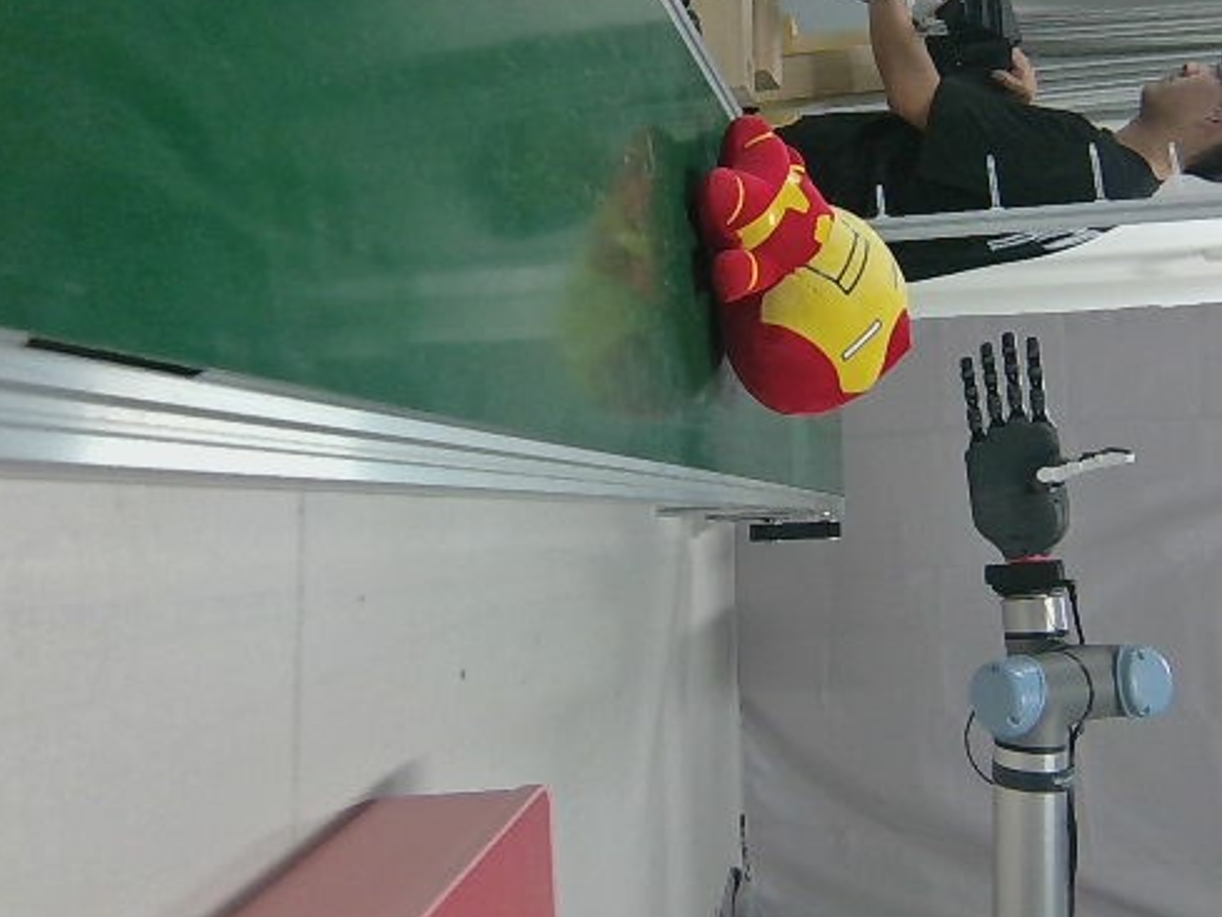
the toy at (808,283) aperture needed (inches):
4.3
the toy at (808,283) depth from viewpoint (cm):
70.6
